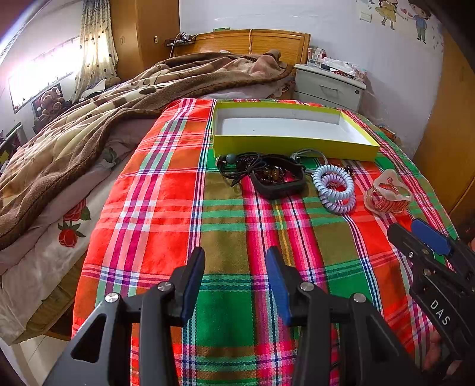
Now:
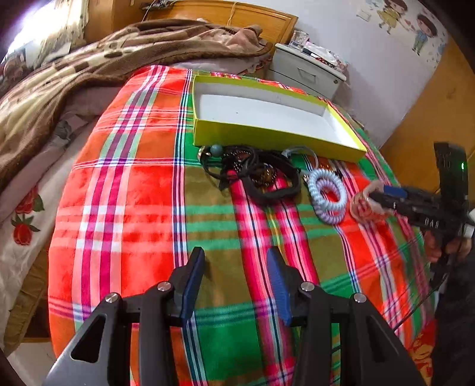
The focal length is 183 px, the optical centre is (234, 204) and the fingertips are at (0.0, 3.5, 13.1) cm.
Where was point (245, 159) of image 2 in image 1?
[253, 162]
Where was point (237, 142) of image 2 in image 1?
[249, 151]
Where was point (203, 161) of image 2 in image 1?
[220, 167]
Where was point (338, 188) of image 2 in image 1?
[346, 181]
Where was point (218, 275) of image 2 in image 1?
[223, 251]
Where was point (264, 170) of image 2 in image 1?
[272, 171]
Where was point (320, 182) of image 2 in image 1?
[326, 176]
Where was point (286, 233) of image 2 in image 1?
[289, 220]
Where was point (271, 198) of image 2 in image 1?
[276, 192]
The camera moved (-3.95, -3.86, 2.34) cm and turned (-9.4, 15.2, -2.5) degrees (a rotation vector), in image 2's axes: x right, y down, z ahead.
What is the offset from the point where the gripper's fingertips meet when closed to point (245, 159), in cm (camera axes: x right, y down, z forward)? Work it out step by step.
Match in image 1: (253, 162)
Lens distortion: small
With the camera's turn undone = (253, 162) rotated by (9.4, -15.2, 2.5) degrees = (206, 128)
Parallax in x = 206 - 245 = -39 px
Pixels from centre = 206 - 234 = -28 px
Depth = (focal length · move right - pixels from centre · move ahead) / parallax = (183 · (-3.95) - (-28) · 2.34) / (-39) = (-722.85 - (-65.52)) / (-39) = -657.33 / (-39) = 16.9 cm
Right of the camera = (x - centre x) · depth / focal length = (245 - 234) · 16.9 / 183 = 1.0 cm
Down from the camera = (y - centre y) · depth / focal length = (159 - 204) · 16.9 / 183 = -4.2 cm
Offset = (right, down, depth) - fingertips = (1.0, -4.2, 16.9) - (0.0, 3.5, 13.1) = (1.0, -7.7, 3.8) cm
Would closing now pinch that exact spot? no
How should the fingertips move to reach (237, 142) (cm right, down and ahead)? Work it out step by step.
Match in image 1: (249, 151)
Lens distortion: small
With the camera's turn undone = (249, 151) rotated by (9.4, -15.2, 2.5) degrees = (203, 115)
Parallax in x = 203 - 237 = -34 px
Pixels from centre = 203 - 234 = -31 px
Depth = (focal length · move right - pixels from centre · move ahead) / parallax = (183 · (-3.95) - (-31) · 2.34) / (-34) = (-722.85 - (-72.54)) / (-34) = -650.31 / (-34) = 19.1 cm
Right of the camera ≈ 0.3 cm
Down from the camera ≈ -6.7 cm
Offset = (right, down, depth) - fingertips = (0.3, -6.7, 19.1) - (0.0, 3.5, 13.1) = (0.3, -10.2, 6.0) cm
Would closing now pinch that exact spot? no
